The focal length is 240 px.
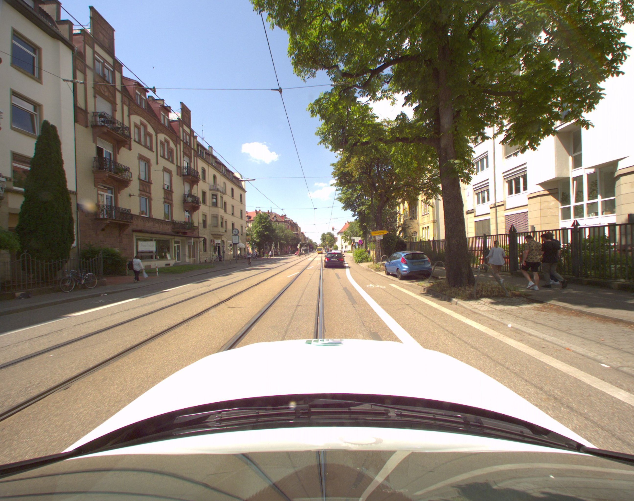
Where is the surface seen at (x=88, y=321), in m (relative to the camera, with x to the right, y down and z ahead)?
(-5.56, 1.71, 5.68)

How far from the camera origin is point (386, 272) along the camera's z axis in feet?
49.3

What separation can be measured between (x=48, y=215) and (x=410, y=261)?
16409 millimetres

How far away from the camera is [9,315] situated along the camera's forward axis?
22.0 feet

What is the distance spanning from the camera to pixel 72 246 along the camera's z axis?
1109 centimetres

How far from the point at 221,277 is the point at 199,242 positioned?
818 inches

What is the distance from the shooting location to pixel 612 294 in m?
6.45

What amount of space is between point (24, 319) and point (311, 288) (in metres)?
8.05

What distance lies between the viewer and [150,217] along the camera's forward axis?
23.9 metres

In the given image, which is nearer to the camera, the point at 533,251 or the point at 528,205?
the point at 533,251

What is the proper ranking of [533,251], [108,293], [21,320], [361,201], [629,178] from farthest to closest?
[361,201], [629,178], [108,293], [533,251], [21,320]

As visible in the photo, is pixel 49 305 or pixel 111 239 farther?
pixel 111 239

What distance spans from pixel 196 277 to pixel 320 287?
10301mm

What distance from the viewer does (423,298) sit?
25.1 ft

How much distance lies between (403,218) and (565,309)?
33.7 m

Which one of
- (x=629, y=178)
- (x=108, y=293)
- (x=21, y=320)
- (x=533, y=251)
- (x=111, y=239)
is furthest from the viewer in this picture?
(x=111, y=239)

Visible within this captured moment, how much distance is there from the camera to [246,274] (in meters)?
17.1

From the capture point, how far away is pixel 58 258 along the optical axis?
10443 mm

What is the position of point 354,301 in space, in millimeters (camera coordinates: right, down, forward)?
(978, 1528, 6979)

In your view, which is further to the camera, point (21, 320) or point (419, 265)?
point (419, 265)

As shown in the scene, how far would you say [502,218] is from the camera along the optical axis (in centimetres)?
1939

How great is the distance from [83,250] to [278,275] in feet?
45.5

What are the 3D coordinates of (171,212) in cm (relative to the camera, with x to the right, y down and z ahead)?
(-1726, -416, 2722)
